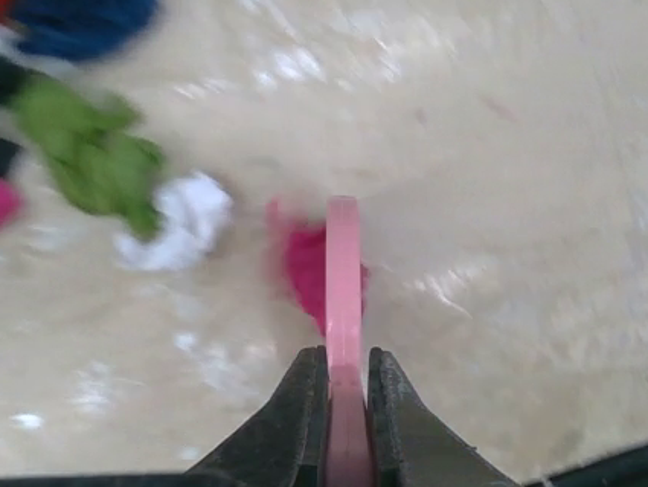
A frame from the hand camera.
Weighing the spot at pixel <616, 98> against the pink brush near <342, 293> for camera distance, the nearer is the pink brush near <342, 293>.
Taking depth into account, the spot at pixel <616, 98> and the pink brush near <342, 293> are 21.5 cm apart.
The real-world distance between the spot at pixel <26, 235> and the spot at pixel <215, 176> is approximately 8.2 cm.
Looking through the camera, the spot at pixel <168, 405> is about 30.0 cm away.
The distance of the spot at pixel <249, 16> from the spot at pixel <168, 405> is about 17.4 cm.
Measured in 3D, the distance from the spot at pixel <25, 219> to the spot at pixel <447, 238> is 18.5 cm.
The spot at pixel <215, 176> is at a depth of 29.2 cm.
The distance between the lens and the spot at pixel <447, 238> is 31.0 cm.
